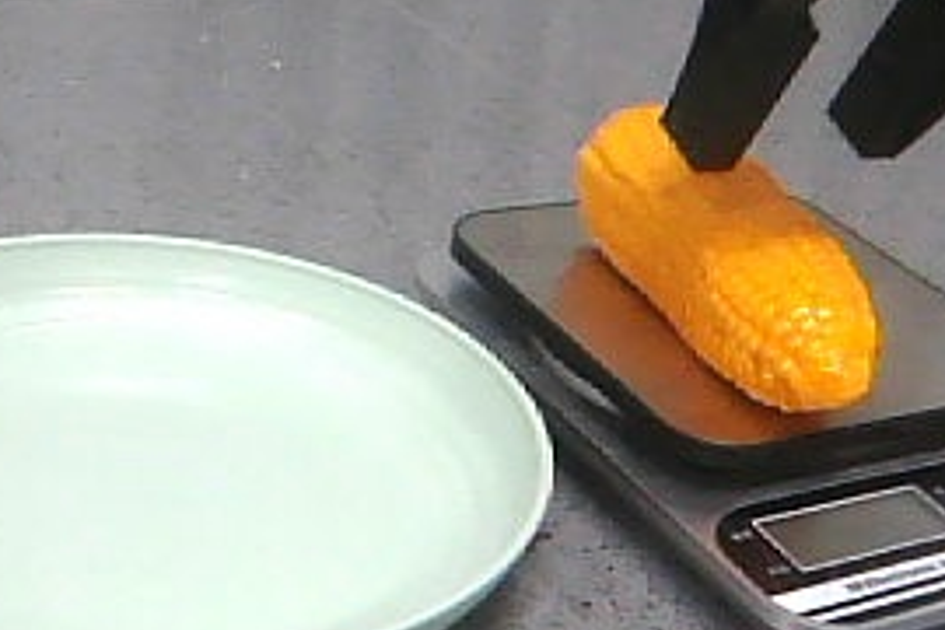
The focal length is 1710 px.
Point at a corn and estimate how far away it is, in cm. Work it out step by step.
Location: (754, 281)
Edge pixels: (670, 322), (791, 200)
Size in pixels = √((791 - 670)² + (322 - 200)²) = 172 px
Physical size ≈ 4.5 cm
Depth = focal length · physical size / size in pixels = 1710 · 4.5 / 172 = 44.7 cm
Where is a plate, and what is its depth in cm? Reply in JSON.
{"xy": [68, 474], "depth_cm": 42.2}
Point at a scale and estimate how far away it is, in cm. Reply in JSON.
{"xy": [939, 502], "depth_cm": 44.0}
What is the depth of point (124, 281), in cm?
48.3
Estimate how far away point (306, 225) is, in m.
0.587
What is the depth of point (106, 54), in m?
0.703
